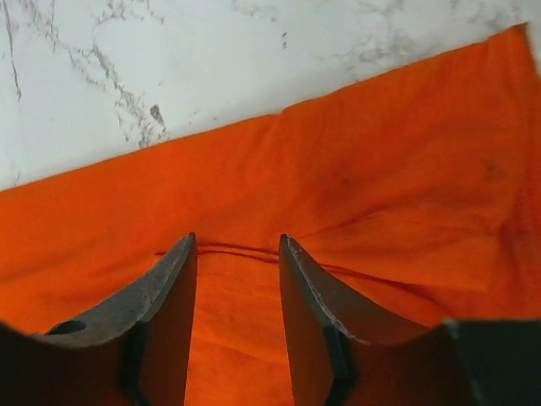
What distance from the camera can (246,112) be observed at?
24.7 centimetres

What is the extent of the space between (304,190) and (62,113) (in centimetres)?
18.6

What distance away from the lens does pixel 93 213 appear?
0.27 meters

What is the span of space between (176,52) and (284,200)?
0.12 metres

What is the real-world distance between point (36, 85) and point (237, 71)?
15.8 centimetres

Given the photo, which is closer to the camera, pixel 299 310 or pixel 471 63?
pixel 299 310

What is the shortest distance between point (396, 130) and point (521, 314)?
10.3 cm

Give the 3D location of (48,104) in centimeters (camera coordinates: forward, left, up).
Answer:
(28.7, 16.1, 7.1)

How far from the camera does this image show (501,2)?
8.32 inches

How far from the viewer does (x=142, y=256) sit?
0.854 feet

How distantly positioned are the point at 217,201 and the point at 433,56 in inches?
5.54

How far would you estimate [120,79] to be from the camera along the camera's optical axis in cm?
27.1

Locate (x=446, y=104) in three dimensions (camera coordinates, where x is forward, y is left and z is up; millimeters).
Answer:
(205, -85, 48)

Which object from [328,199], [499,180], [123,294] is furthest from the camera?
[328,199]

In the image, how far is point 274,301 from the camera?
0.23m

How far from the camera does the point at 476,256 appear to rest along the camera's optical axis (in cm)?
19.2

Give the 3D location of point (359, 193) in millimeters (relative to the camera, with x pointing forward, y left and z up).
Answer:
(215, -45, 5)

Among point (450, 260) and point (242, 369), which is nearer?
point (450, 260)

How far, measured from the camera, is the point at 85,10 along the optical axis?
0.28 meters

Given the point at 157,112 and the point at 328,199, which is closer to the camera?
the point at 328,199

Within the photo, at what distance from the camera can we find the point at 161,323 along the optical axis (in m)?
0.08

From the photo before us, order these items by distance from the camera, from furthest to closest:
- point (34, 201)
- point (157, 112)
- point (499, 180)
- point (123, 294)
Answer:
point (34, 201)
point (157, 112)
point (499, 180)
point (123, 294)

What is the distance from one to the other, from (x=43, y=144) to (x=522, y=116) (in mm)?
293
